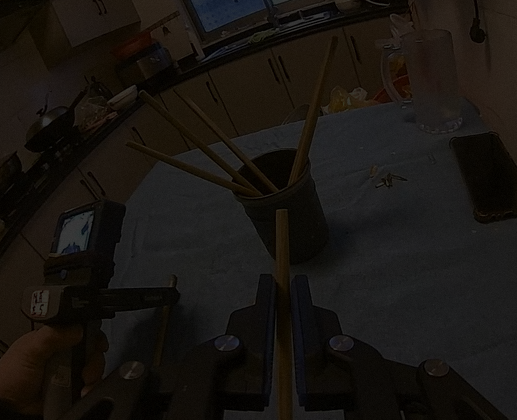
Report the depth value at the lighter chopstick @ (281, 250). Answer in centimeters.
14 cm
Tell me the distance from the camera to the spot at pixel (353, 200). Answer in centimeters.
37 cm
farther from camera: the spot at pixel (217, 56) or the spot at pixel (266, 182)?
The spot at pixel (217, 56)
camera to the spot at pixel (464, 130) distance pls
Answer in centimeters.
38 cm
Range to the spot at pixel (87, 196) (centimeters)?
116 cm
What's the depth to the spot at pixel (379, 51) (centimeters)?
122 cm
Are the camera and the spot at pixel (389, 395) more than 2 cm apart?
Yes
